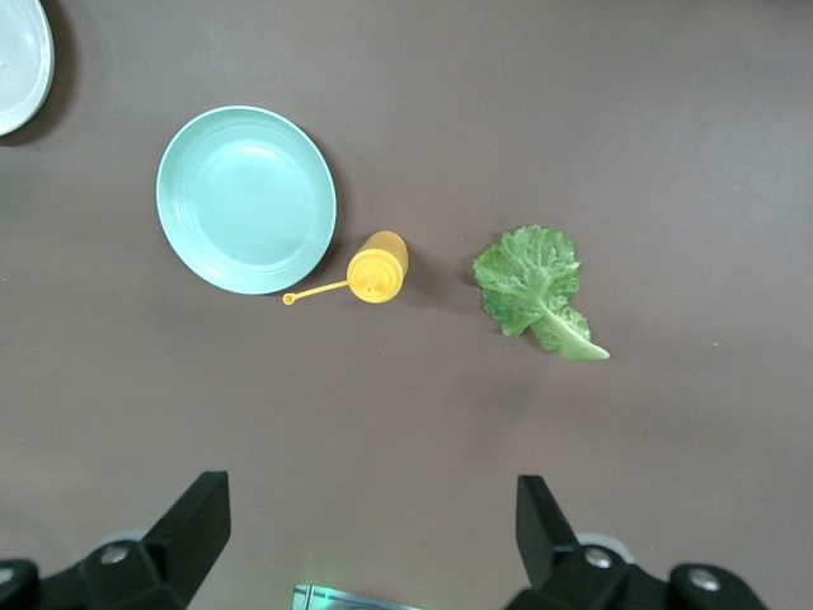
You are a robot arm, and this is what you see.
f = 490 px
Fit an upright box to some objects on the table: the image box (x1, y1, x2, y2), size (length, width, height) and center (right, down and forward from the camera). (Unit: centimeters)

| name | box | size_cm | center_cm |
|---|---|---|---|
| yellow plastic bottle | [283, 231, 409, 305] | [10.1, 4.8, 15.1] | [-4.6, -4.4, 48.3] |
| green lettuce leaf | [474, 225, 608, 361] | [15.1, 10.9, 3.7] | [14.1, -0.7, 53.8] |
| turquoise plate | [156, 107, 337, 294] | [19.3, 19.2, 2.3] | [-17.2, -11.2, 54.2] |

